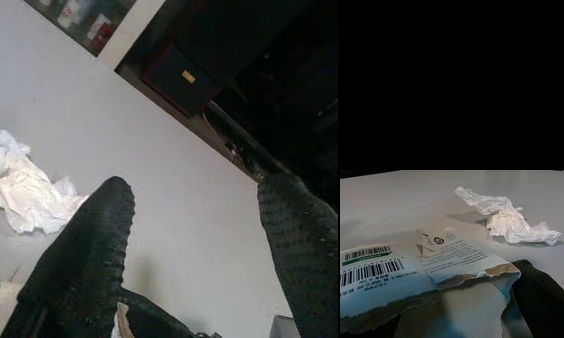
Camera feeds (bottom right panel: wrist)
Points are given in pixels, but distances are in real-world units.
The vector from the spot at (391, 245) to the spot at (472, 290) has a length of 3 in.
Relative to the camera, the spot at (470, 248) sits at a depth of 5 in.
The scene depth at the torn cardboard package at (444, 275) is 3 in.
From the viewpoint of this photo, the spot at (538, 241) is 5 in away.
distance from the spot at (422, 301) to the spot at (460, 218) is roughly 6 in
